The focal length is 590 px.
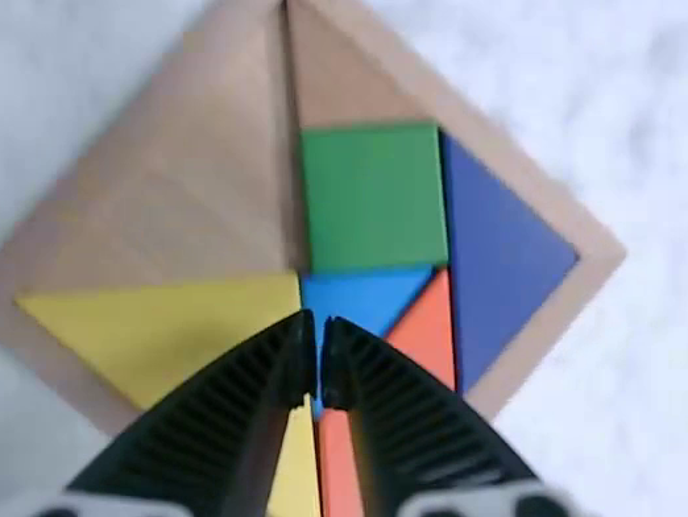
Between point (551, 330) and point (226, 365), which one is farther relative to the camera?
point (551, 330)

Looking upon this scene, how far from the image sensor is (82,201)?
0.488 feet

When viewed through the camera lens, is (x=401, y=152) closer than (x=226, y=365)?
No

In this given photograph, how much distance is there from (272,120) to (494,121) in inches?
2.36

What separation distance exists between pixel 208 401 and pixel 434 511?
0.142 ft

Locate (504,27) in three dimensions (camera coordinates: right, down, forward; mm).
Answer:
(43, -62, 159)

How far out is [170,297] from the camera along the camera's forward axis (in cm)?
15.1

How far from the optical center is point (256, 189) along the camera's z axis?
153 millimetres

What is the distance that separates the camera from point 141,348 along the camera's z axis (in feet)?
0.496

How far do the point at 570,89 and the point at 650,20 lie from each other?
3.0 centimetres

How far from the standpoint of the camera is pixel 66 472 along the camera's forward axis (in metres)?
0.152

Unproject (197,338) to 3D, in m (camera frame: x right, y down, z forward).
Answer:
(-0.037, 0.020, 0.152)

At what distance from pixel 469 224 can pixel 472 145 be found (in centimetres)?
2.1

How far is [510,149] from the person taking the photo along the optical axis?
0.155 m

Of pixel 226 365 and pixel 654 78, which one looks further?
pixel 654 78

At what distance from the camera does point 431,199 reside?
0.150m

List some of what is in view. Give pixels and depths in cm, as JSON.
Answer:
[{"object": "yellow triangle", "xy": [161, 329], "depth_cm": 15.1}, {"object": "wooden tray", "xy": [135, 178], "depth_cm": 15.0}]

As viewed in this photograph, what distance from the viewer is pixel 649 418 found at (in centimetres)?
16.6
